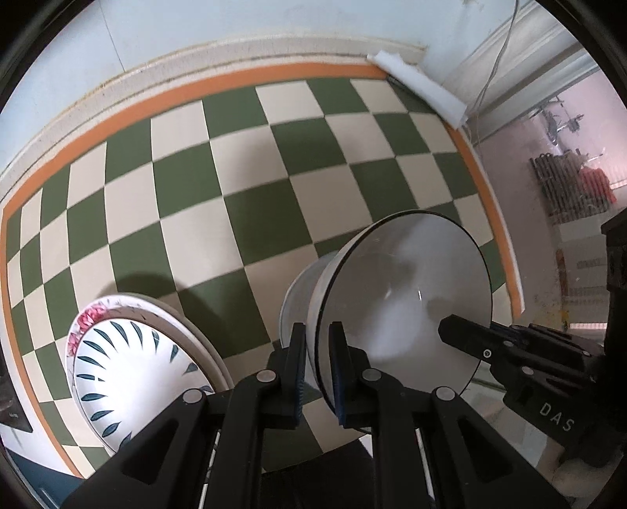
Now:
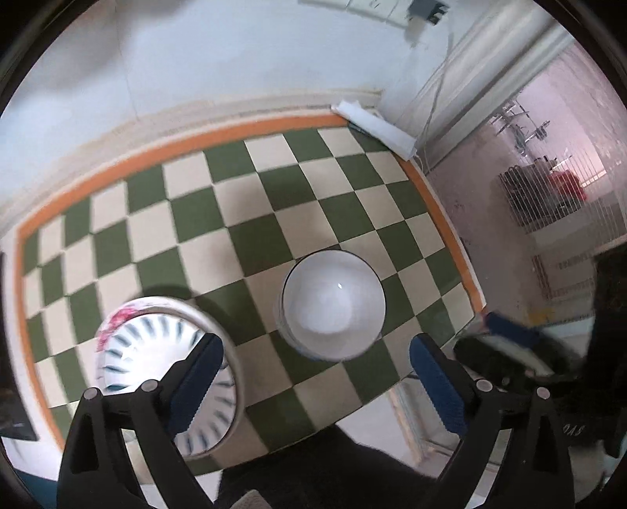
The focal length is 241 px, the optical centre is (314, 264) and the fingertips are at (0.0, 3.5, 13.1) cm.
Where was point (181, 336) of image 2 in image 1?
[158, 347]
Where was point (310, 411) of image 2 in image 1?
[317, 432]
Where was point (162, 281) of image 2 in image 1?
[140, 269]
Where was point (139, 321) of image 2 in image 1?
[109, 326]
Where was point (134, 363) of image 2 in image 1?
[109, 373]
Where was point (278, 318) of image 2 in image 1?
[285, 324]
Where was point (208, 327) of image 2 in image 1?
[185, 336]
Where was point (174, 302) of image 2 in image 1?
[147, 302]
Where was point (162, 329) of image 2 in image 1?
[135, 337]
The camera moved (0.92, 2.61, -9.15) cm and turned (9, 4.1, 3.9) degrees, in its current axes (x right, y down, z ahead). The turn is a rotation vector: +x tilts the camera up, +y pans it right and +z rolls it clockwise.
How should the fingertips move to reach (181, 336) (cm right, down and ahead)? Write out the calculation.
Same point in image 1: (158, 347)
Lens distortion: too large to triangulate
Depth ~ 24.8 cm
Right of the camera ~ -15.9 cm
Down from the camera ~ 8.6 cm
From the fingertips = (right, down, depth) - fingertips = (-15.9, 8.6, 24.8) - (0.0, 3.5, 13.1) = (-15.9, 5.1, 11.7) cm
Would closing now pinch that exact spot? no
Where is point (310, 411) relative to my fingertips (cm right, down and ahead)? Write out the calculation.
Same point in image 1: (317, 432)
Lens distortion: too large to triangulate
Depth ~ 28.8 cm
Right of the camera ~ -0.6 cm
Down from the camera ~ 20.3 cm
From the fingertips = (right, down, depth) - fingertips = (-0.6, 20.3, 28.8) - (0.0, 3.5, 13.1) = (-0.6, 16.8, 15.7) cm
Would closing now pinch that exact spot? no
